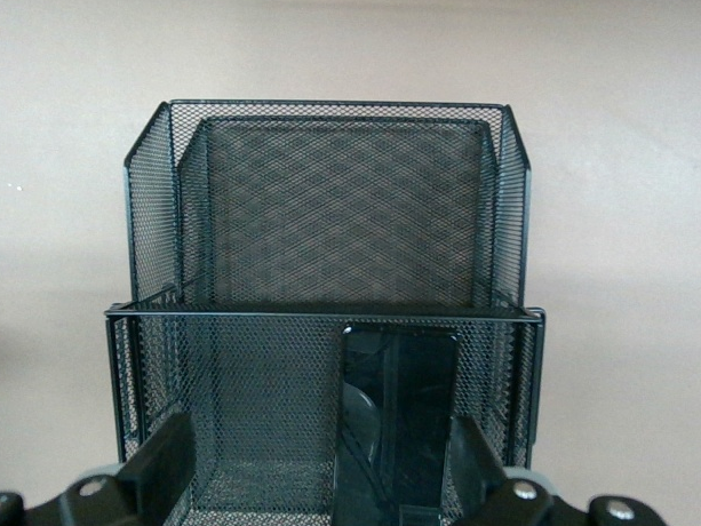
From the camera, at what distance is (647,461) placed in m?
0.408

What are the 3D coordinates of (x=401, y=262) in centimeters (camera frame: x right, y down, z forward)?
(4.5, 0.0, 39.0)

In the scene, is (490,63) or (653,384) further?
(653,384)

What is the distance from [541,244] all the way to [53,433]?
494mm

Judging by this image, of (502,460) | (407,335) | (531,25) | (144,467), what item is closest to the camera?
(144,467)

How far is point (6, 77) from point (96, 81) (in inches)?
3.09

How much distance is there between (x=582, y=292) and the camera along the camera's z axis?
1.281 ft

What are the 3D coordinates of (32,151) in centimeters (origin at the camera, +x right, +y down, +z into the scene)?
(-28.2, -9.9, 39.2)

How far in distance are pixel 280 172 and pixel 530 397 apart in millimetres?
261

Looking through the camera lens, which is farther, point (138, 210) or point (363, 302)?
point (363, 302)

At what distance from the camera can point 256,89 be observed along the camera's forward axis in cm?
37.8

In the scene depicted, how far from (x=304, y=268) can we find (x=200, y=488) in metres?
0.209

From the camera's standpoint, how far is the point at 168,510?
129mm

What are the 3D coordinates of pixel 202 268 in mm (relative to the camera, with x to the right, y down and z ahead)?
(-129, 5, 388)

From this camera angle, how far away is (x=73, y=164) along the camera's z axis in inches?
15.47

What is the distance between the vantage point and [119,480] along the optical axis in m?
0.111

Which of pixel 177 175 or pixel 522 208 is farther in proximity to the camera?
pixel 177 175

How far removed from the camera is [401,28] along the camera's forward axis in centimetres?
36.7

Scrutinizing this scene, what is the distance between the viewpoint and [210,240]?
394 mm

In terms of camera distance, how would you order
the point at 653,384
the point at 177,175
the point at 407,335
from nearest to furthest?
1. the point at 407,335
2. the point at 177,175
3. the point at 653,384

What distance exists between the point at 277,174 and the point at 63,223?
0.201 meters

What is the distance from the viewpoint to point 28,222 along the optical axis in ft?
1.317

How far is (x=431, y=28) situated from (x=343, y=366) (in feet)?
0.937
